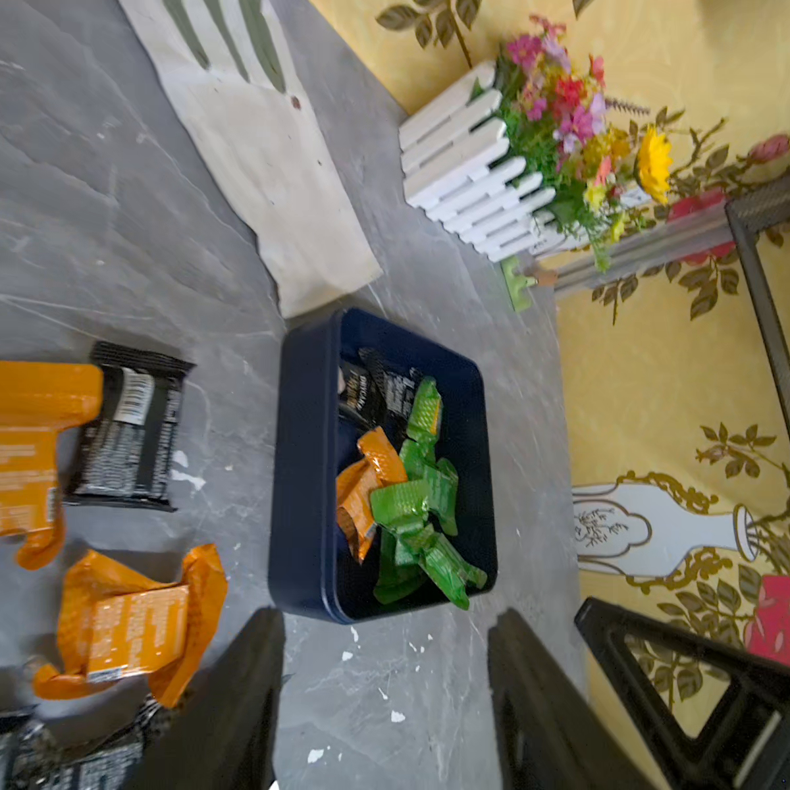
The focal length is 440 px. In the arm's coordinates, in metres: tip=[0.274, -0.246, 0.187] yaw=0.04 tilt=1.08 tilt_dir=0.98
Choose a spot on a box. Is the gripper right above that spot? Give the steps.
Box: at (291, 479)
Where the gripper would land: (107, 585)
Error right in the image ≈ 0.091 m
Error up in the image ≈ 0.052 m
Image right, in the arm's axes = (cos(yaw), sin(yaw)) = (cos(0.04), sin(0.04)) = (0.999, 0.040)
Image up, in the arm's axes = (-sin(yaw), cos(yaw)) = (-0.040, 0.999)
Move = error right × image right + error up × image up = 0.091 × (0.999, 0.040) + 0.052 × (-0.040, 0.999) = (0.089, 0.056) m
New position = tip + move = (0.274, -0.246) + (0.089, 0.056) = (0.363, -0.190) m
Length of the move = √(0.089² + 0.056²) = 0.105 m
Lined up (within 0.02 m)? 0.105 ≥ 0.02, so no
